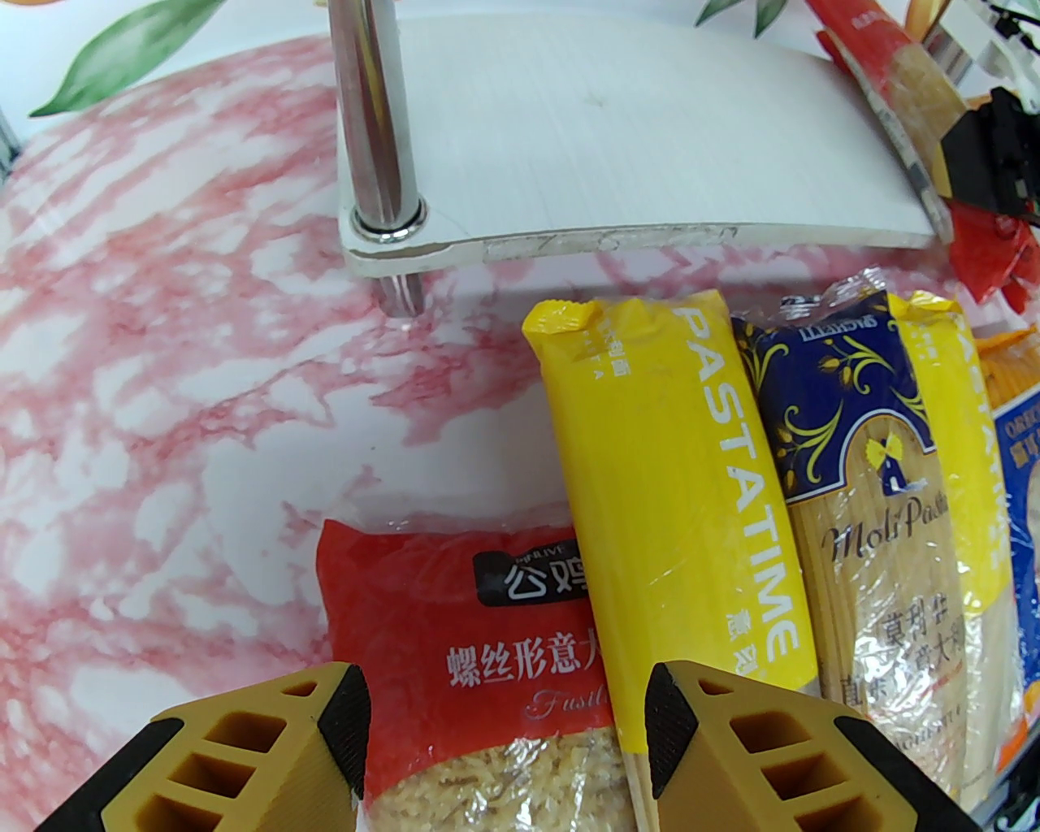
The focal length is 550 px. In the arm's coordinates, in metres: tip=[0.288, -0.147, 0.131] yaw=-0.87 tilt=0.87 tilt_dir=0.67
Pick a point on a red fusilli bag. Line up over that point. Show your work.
Red fusilli bag: pixel (456, 649)
Going straight down, the gripper lands at: (467, 657)
Gap right in the picture ≈ -0.003 m
Gap up in the picture ≈ 0.003 m
Picture right, in the arm's axes = (cos(yaw), sin(yaw)) = (cos(-0.87), sin(-0.87)) = (0.645, -0.764)
Picture up, in the arm's axes = (-sin(yaw), cos(yaw)) = (0.764, 0.645)
Move = gap right × picture right + gap up × picture up = -0.003 × (0.645, -0.764) + 0.003 × (0.764, 0.645) = (0.000, 0.004) m
Target = tip + move = (0.288, -0.147) + (0.000, 0.004) = (0.288, -0.143) m
Length of the move = √(0.000² + 0.004²) = 0.004 m
Lined up before the move (within 0.02 m)? 0.004 < 0.02, so yes
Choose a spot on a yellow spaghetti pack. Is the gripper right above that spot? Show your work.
Yellow spaghetti pack: pixel (666, 488)
Going straight down, the gripper lands at: (467, 657)
Gap right in the picture ≈ 0.061 m
Gap up in the picture ≈ 0.049 m
Picture right, in the arm's axes = (cos(yaw), sin(yaw)) = (cos(-0.87), sin(-0.87)) = (0.645, -0.764)
Picture up, in the arm's axes = (-sin(yaw), cos(yaw)) = (0.764, 0.645)
Move = gap right × picture right + gap up × picture up = 0.061 × (0.645, -0.764) + 0.049 × (0.764, 0.645) = (0.077, -0.015) m
Target = tip + move = (0.288, -0.147) + (0.077, -0.015) = (0.365, -0.162) m
Length of the move = √(0.077² + (-0.015)²) = 0.078 m
Lined up (within 0.02 m)? 0.078 ≥ 0.02, so no
